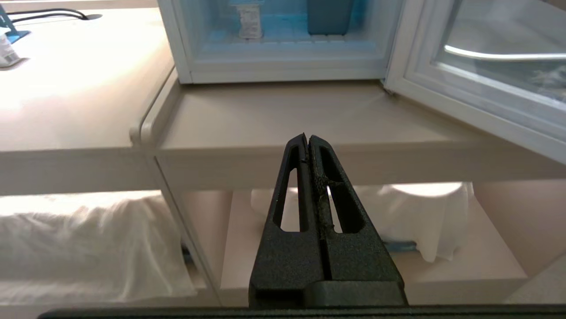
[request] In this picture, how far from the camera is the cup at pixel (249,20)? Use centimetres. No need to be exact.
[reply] 51 cm
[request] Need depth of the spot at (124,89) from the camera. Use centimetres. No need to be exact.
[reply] 51 cm
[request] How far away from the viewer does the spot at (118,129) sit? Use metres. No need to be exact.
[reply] 0.43 m
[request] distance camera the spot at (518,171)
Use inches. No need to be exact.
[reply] 18 in
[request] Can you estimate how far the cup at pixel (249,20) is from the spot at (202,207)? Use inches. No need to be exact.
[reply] 15 in
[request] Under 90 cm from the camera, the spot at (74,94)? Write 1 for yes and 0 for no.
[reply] 1
